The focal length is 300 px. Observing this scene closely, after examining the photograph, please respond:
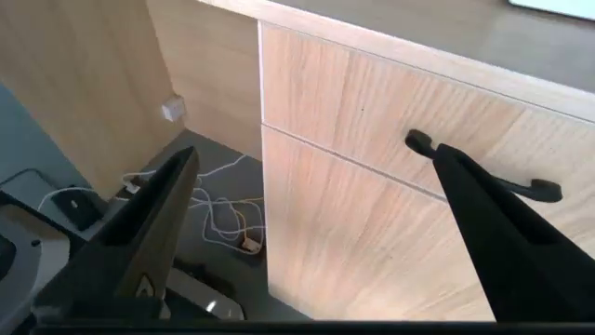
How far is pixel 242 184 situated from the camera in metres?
1.200

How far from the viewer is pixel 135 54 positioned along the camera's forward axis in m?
1.065

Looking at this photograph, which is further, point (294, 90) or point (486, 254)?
point (294, 90)

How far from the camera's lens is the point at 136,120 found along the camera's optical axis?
119.1cm

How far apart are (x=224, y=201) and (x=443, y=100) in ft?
3.339

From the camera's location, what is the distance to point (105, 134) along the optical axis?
1.097 meters

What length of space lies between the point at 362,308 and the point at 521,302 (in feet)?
2.270

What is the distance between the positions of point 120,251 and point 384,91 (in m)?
0.235

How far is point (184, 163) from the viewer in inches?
4.22

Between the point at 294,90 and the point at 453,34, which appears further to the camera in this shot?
the point at 294,90

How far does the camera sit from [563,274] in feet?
0.222

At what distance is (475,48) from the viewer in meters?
0.214

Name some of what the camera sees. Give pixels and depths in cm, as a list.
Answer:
- drawer [390, 233]: 41.8 cm

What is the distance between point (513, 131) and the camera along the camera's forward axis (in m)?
0.233

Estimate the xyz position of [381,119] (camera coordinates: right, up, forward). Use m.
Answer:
(0.080, 0.046, 0.280)

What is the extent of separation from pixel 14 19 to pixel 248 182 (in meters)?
0.802

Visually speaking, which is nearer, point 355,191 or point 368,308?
point 355,191

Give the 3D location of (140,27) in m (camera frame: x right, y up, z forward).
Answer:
(-0.533, 0.488, 1.039)
